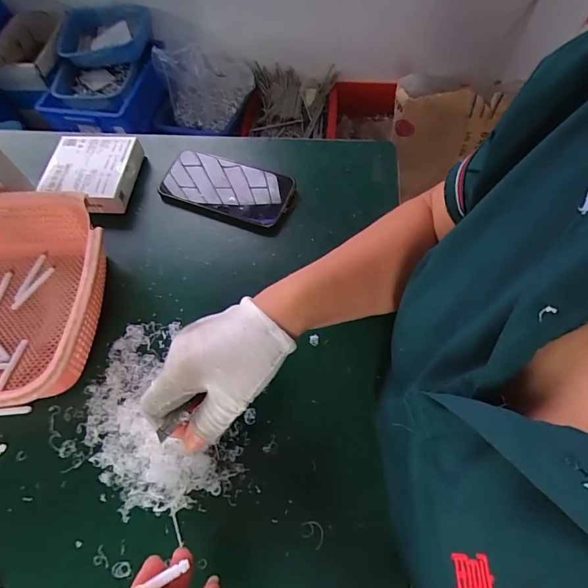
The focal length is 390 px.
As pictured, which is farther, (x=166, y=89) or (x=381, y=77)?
(x=381, y=77)

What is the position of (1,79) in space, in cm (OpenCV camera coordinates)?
(-87.9, -64.4, 115.7)

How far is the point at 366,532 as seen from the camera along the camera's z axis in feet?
1.029

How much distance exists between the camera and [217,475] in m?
0.334

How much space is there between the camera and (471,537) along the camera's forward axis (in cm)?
17.9

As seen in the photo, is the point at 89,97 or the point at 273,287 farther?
the point at 89,97

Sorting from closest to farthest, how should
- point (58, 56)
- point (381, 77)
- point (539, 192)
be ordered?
point (539, 192) → point (58, 56) → point (381, 77)

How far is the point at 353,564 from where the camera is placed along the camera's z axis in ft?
0.997

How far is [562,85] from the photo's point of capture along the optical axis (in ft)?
0.660

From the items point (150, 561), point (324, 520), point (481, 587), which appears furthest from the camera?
point (324, 520)

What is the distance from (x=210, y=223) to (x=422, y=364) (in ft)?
1.008

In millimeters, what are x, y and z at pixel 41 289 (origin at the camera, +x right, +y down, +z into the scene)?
(-275, -5, 419)

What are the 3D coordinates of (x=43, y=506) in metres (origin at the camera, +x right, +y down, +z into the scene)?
(-0.218, 0.184, 0.334)

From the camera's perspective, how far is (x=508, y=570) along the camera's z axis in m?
0.160

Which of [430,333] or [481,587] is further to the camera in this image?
[430,333]

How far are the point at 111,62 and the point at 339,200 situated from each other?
110.6cm

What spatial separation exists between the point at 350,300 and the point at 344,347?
2.99 inches

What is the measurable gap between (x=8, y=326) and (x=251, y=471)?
0.297m

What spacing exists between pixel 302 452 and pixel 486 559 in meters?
0.193

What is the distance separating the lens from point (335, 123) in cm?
140.8

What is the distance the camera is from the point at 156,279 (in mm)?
426

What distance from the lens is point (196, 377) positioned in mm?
268

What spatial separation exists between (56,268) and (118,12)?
3.679 feet
